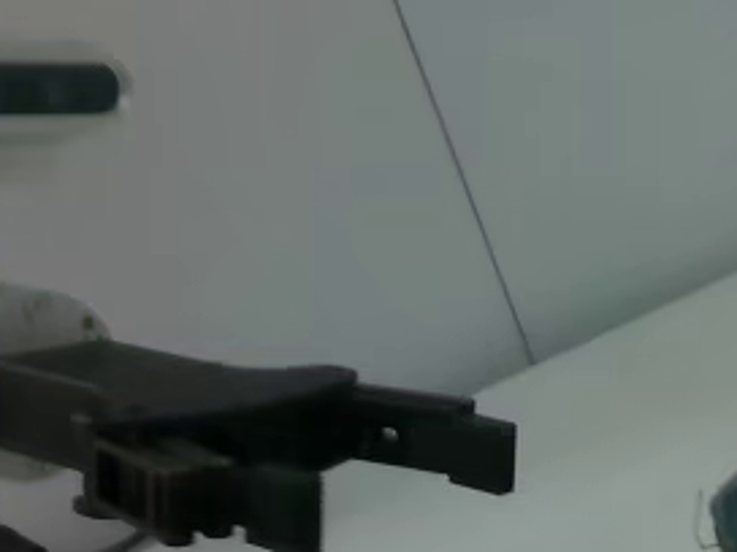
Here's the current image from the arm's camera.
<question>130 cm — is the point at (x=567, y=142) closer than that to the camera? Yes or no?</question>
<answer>yes</answer>
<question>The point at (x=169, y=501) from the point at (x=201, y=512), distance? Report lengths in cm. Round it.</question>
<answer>Best guess: 1 cm.</answer>
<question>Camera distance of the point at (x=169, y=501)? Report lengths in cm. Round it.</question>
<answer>Close to 41 cm.</answer>
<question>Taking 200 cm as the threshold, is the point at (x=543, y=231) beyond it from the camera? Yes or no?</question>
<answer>no</answer>
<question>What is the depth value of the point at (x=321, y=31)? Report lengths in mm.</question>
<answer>Its depth is about 881 mm.</answer>
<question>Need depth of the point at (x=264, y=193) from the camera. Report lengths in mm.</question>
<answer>Looks like 891 mm.</answer>
